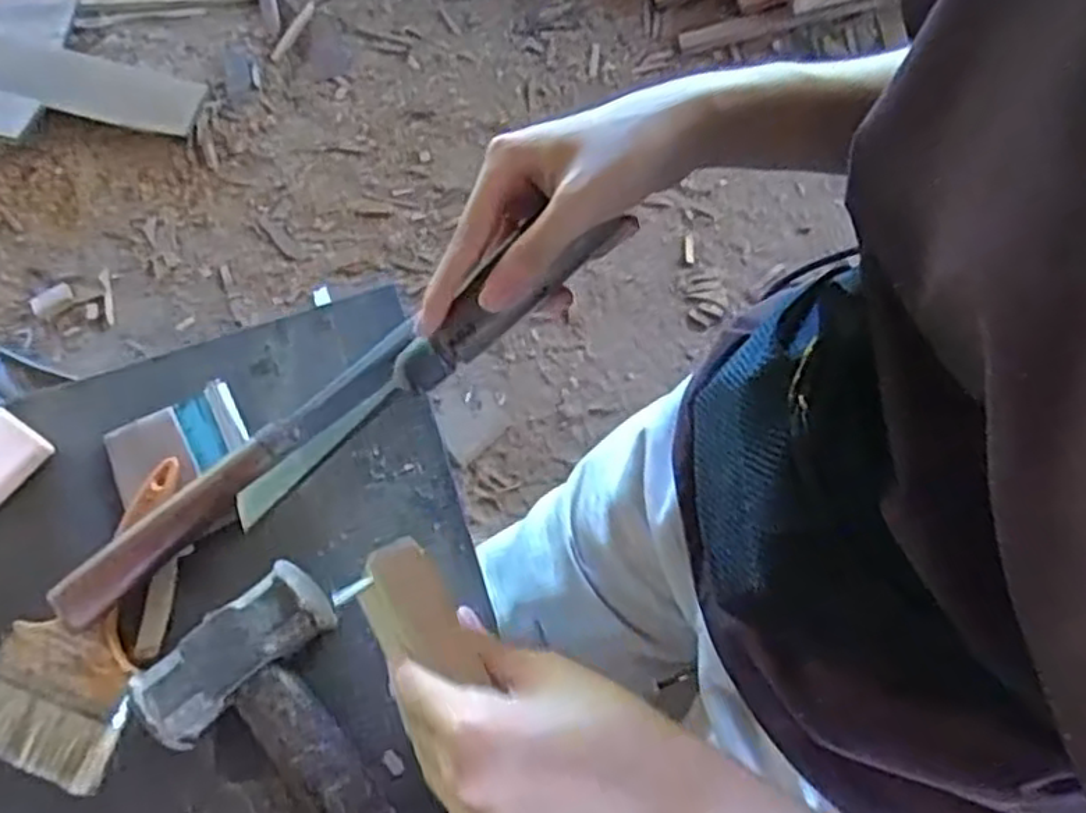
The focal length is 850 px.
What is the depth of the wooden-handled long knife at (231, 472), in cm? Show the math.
Opposite edges: (56, 617), (413, 330)
Real size parallel to the image plane ≈ 28.3 cm
Size in the image = sqrt((413 - 56)^2 + (617 - 330)^2) = 458 px
Depth = focal length * real size / size in the image = 850 * 28.3 / 458 = 52.5 cm
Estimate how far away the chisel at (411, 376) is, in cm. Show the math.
Opposite edges: (238, 518), (622, 216)
Real size parallel to the image plane ≈ 23.1 cm
Size in the image = sqrt((622 - 238)^2 + (518 - 216)^2) = 489 px
Depth = focal length * real size / size in the image = 850 * 23.1 / 489 = 40.2 cm
